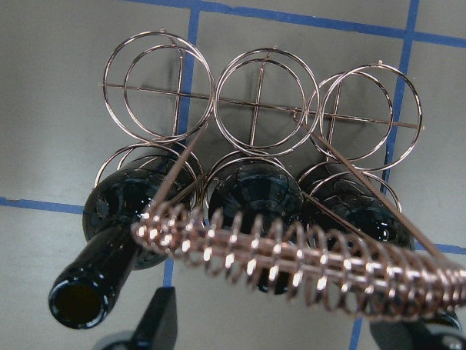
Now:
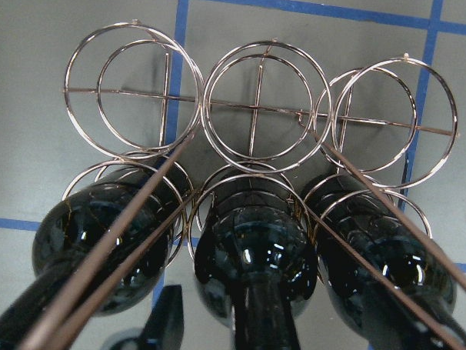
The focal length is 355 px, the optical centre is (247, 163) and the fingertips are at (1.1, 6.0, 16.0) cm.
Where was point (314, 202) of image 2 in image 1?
[306, 185]
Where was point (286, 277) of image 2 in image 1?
[285, 215]
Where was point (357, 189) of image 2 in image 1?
[341, 172]
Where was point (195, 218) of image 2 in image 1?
[204, 199]
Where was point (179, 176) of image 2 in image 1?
[192, 161]
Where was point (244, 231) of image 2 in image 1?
[249, 182]
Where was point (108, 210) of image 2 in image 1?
[141, 185]
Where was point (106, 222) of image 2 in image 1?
[140, 194]
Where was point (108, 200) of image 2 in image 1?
[139, 178]
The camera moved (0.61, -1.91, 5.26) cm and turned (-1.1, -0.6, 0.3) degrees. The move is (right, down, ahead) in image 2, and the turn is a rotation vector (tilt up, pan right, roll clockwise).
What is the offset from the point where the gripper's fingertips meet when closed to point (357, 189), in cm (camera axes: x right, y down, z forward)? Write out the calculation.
In image 1: (341, 172)
Lens distortion: small
Without the rotation = (341, 172) rotated by (1.1, 0.6, -0.3) degrees = (345, 165)
Parallax in y = 165 - 189 = -24 px
Pixels from centre = 165 - 163 = 2 px
Depth = (focal length * move down - pixels from centre * move ahead) / parallax = (355 * (-1.91) - 2 * 5.26) / (-24) = (-678.05 - 10.52) / (-24) = -688.57 / (-24) = 28.7 cm
Right of the camera = (x - centre x) * depth / focal length = (357 - 247) * 28.7 / 355 = 8.9 cm
Down from the camera = (y - centre y) * depth / focal length = (189 - 163) * 28.7 / 355 = 2.1 cm
Offset = (right, down, depth) - fingertips = (8.9, 2.1, 28.7) - (1.1, 6.0, 16.0) = (7.8, -3.9, 12.7) cm
Is that point where the fingertips would close? no
